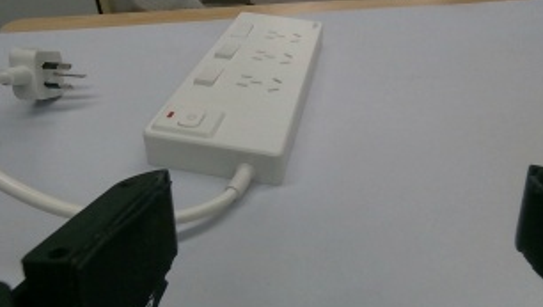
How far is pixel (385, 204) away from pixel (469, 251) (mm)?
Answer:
I get 53 mm.
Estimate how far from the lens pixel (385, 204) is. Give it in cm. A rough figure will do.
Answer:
Depth: 23 cm.
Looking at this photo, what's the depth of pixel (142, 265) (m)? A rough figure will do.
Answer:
I'd say 0.08 m.
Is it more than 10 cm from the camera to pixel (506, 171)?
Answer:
yep
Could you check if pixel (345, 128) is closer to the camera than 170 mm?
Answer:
nope
